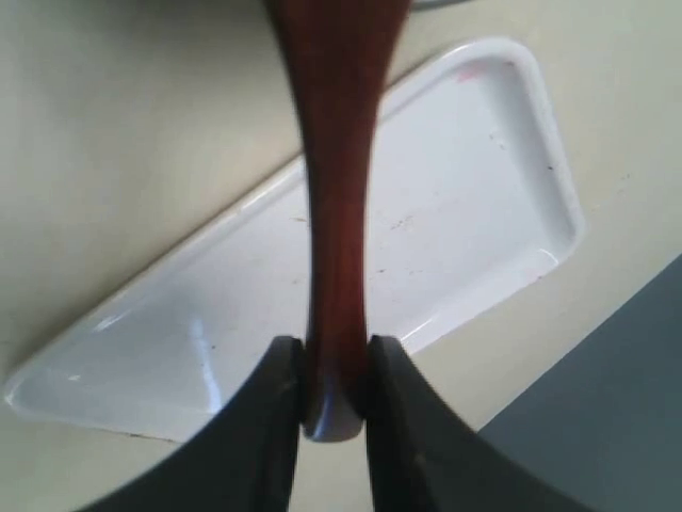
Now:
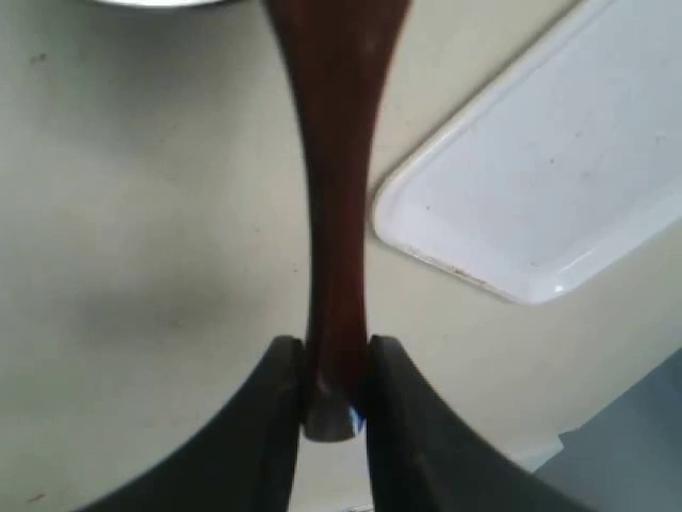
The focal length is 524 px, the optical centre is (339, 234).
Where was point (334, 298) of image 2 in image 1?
moved
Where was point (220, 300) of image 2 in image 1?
out of view
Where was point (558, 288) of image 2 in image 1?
hidden
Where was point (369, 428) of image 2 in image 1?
on the gripper
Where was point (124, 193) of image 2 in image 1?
out of view
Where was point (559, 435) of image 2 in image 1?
out of view
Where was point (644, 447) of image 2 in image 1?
out of view
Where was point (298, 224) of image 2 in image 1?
out of view
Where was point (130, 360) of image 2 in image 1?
out of view
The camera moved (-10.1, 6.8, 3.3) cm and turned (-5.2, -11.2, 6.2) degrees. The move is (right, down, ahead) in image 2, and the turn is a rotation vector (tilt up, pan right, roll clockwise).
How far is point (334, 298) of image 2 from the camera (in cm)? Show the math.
Same point in image 1: it moved, so can't triangulate
Depth by eye: about 9.8 cm
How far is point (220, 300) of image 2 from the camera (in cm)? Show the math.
Same point in image 1: out of view, so can't triangulate
Depth by eye: about 24.7 cm
